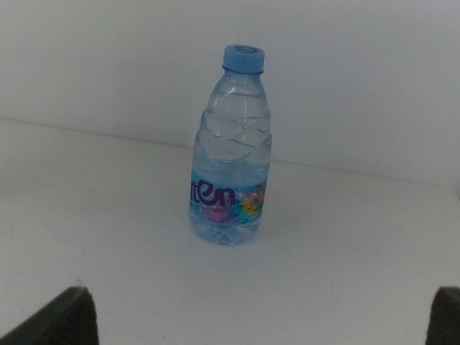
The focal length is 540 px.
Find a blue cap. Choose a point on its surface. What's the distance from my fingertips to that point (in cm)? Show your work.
Where the fingertips would meet: at (264, 327), depth ≈ 11.9 cm
Blue cap: at (243, 57), depth ≈ 39.9 cm
Forward = object depth - fingertip depth = 39.9 - 11.9 = 28.0 cm
Right of the fingertips ≈ 0.0 cm
Down from the fingertips ≈ -12.4 cm
Total distance = √(forward² + right² + down²) = √(28.0² + 0.0² + (-12.4)²) = 30.6 cm
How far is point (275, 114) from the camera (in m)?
0.628
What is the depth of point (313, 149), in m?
0.644
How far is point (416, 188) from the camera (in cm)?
64.1
